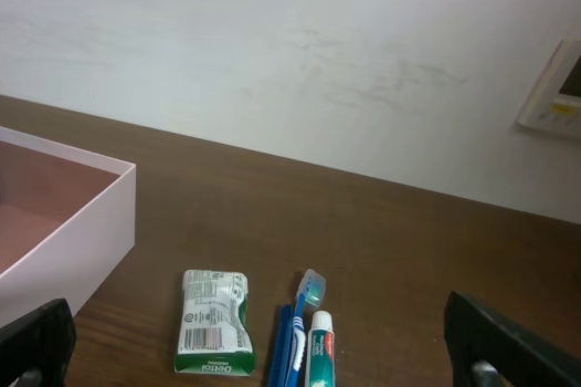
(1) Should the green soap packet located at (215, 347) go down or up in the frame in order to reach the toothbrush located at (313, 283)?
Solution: Up
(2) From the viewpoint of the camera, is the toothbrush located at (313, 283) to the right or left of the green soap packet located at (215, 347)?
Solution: Right
